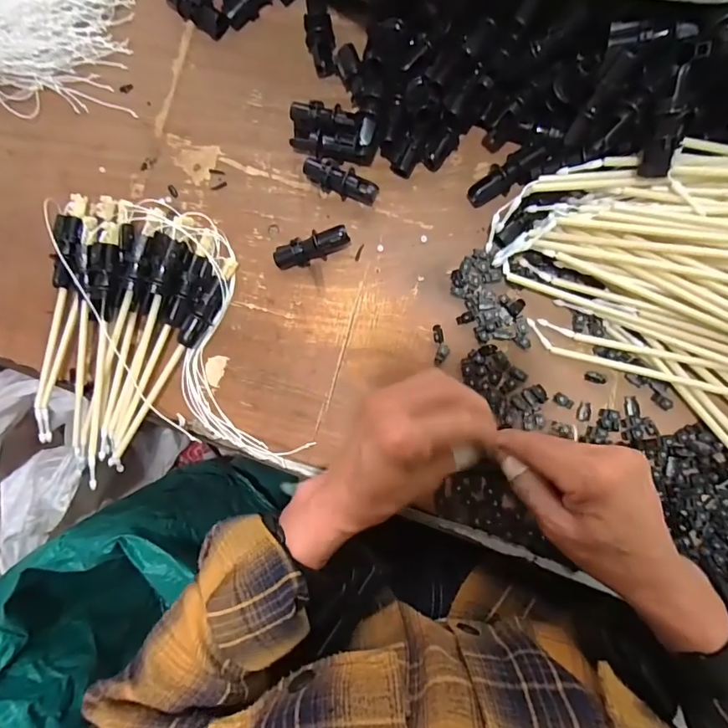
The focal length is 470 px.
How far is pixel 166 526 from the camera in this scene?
23.55 inches

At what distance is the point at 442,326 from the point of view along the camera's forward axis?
1.305 ft

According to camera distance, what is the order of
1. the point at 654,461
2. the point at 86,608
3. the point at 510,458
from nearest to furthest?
the point at 510,458
the point at 654,461
the point at 86,608

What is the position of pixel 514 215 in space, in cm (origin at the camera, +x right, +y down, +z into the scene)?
(12.0, -11.9, 37.3)

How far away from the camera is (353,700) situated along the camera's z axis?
0.227 metres

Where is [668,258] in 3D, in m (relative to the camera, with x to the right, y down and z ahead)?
(0.221, -0.077, 0.340)

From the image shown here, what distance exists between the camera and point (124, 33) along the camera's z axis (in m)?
0.450

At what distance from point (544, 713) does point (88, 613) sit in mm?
803

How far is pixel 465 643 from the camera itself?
28.0 centimetres

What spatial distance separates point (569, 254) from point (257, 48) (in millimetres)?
341

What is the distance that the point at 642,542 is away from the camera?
0.254m

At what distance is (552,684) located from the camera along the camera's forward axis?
245mm

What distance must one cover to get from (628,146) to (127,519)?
2.084ft

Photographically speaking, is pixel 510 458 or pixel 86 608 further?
pixel 86 608

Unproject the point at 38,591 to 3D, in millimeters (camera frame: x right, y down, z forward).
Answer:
(-454, 317, 651)

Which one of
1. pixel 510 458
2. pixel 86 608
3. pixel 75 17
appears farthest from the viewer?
pixel 86 608

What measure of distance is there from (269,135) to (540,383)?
0.327m

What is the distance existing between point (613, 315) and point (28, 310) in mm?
527

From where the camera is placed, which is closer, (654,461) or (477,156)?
(654,461)

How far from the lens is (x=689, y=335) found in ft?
1.154

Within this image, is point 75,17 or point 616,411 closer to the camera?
point 616,411

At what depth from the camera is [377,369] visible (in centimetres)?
40.3

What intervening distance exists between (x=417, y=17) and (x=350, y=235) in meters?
0.179
